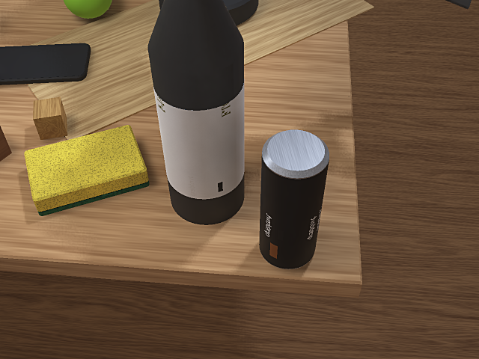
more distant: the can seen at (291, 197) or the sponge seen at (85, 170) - The sponge
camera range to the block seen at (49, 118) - 24.9 inches
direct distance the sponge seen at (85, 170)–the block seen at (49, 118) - 3.5 inches
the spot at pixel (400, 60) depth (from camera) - 88.6 inches
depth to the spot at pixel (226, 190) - 21.4 inches
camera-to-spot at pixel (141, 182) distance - 23.6 inches
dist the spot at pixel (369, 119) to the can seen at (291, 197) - 64.6 inches
